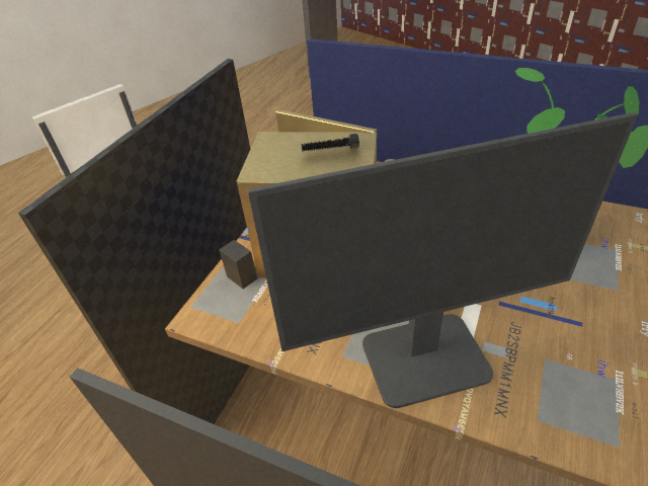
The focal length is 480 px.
What depth does the camera see the monitor located at column 431, row 247 at? Answer in cm. Use a full sentence.
From where the picture was taken, the monitor located at column 431, row 247 is about 73.8 centimetres away.
the depth at the box located at column 238, row 263? Answer in cm. Use a full sentence.
From the viewpoint of this photo, the box located at column 238, row 263 is 107.1 centimetres away.
How far into the scene is the bolt located at column 333, row 144, counting from the camera? Answer in cm. Use a full sentence.
Measured from the camera, the bolt located at column 333, row 144 is 101.0 centimetres away.
The box located at column 238, row 263 is how far from the monitor located at column 431, row 247? Answer in cm. Use a full sentence.
The monitor located at column 431, row 247 and the box located at column 238, row 263 are 48.9 centimetres apart.
Can you tell how far pixel column 43, row 473 is from the camera? Answer in cm. Use a full sentence.
The image puts pixel column 43, row 473 at a depth of 179.6 centimetres.
Quick one: pixel column 48, row 351 nearer the lens than pixel column 460, row 381?
no
What is the distance between the camera and pixel column 387, row 393? Answer in cm. Use a full sentence.
Looking through the camera, pixel column 387, row 393 is about 89.4 centimetres away.
what depth is pixel column 204, row 312 at
Answer in cm. Tell me briefly.
Pixel column 204, row 312 sits 108.1 centimetres from the camera.
